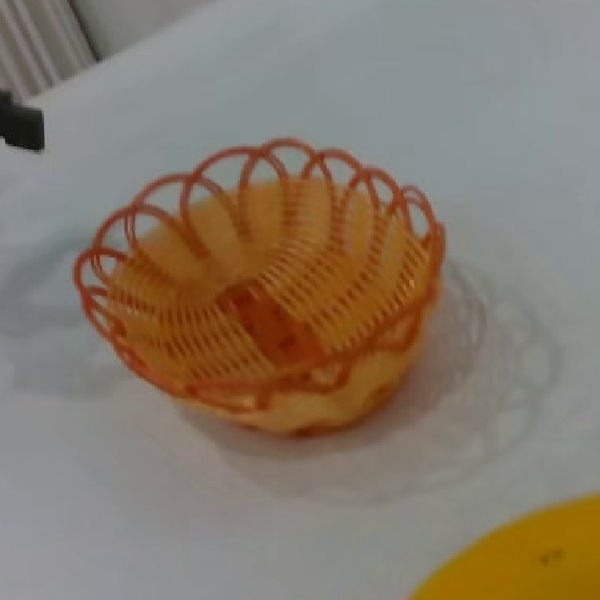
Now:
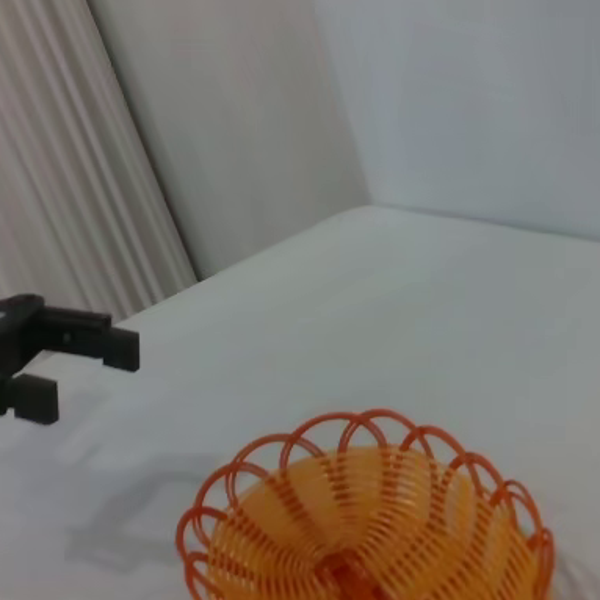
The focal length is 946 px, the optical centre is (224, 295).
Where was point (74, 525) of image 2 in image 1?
out of view
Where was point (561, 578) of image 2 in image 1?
[455, 282]
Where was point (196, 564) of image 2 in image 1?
[95, 297]
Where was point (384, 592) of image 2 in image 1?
[284, 311]
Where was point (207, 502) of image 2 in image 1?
[106, 243]
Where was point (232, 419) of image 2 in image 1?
[137, 183]
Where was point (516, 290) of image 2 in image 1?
[425, 39]
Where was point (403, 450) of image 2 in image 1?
[303, 178]
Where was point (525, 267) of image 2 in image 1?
[435, 17]
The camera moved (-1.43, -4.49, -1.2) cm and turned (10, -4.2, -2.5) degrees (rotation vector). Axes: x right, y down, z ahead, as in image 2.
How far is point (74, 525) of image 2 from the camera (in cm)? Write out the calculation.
In image 1: out of view, so can't triangulate
Depth ~ 52.7 cm
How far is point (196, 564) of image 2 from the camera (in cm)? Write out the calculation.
In image 1: (95, 297)
Lens distortion: small
With the camera's turn undone = (95, 297) rotated by (-10, 4.2, 2.5) degrees = (160, 459)
Parallax in y = 459 - 564 = -105 px
Pixels from centre = 459 - 295 = 164 px
Depth = (focal length * move down - pixels from centre * move ahead) / parallax = (946 * (-4.49) - 164 * (-1.2)) / (-105) = (-4247.54 - (-196.8)) / (-105) = -4050.74 / (-105) = 38.6 cm
